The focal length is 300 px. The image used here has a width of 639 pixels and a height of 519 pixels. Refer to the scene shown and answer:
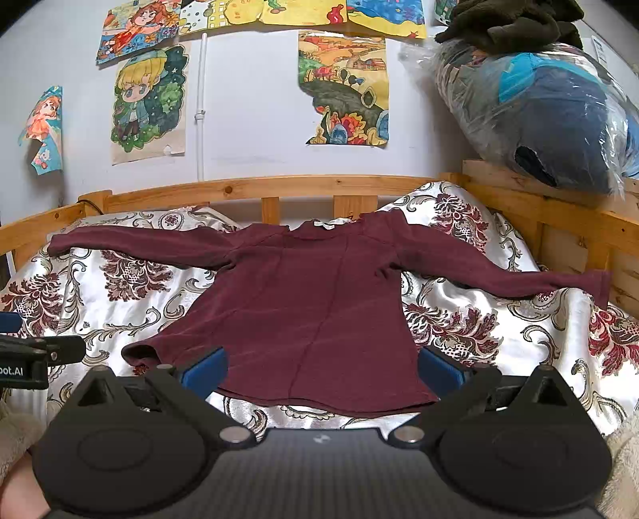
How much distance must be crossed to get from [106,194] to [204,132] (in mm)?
346

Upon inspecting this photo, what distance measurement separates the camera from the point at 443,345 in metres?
0.362

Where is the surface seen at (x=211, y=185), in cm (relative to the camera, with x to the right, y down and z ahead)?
(-29.3, -24.2, 71.1)

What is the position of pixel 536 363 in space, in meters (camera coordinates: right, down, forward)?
(0.244, 0.097, 0.264)

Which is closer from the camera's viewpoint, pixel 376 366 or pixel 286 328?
pixel 376 366

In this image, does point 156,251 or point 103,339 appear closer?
point 103,339

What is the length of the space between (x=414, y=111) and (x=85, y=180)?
1.063m

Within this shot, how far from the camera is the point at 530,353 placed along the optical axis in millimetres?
280

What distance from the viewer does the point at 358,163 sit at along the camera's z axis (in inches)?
31.52

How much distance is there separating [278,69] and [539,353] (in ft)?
2.874

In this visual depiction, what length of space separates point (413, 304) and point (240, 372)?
0.967 ft

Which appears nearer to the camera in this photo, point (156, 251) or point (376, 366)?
point (376, 366)

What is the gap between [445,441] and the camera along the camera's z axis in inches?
1.98

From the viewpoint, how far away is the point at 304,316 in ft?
1.417

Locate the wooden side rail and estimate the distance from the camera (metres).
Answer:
[559,224], 0.431 metres

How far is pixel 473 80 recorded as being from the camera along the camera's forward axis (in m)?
0.502

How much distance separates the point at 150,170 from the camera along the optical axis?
72.4 centimetres

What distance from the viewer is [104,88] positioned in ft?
1.962
